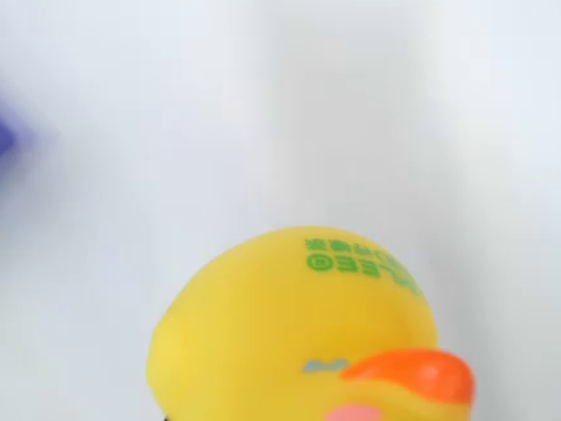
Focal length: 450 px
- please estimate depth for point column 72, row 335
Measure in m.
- 0.213 metres
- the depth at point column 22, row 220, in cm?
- 21.5 centimetres
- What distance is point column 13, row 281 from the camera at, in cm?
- 21.9 centimetres
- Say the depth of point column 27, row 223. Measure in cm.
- 21.5 centimetres
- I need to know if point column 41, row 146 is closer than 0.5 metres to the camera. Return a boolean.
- true
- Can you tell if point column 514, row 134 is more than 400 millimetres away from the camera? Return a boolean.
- false
